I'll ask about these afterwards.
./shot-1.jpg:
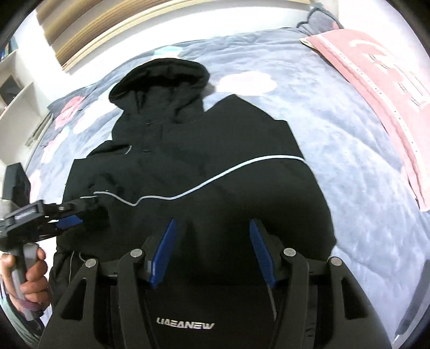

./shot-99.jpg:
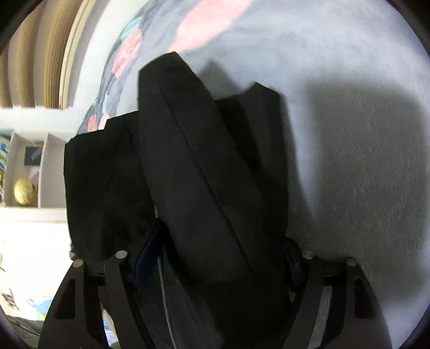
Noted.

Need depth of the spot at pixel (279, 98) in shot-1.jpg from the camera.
Approx. 320 mm
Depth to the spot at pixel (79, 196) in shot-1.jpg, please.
Approx. 257 mm
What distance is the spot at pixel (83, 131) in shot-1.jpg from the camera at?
Approx. 417 mm
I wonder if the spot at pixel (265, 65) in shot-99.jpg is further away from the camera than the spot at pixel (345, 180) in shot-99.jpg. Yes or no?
Yes
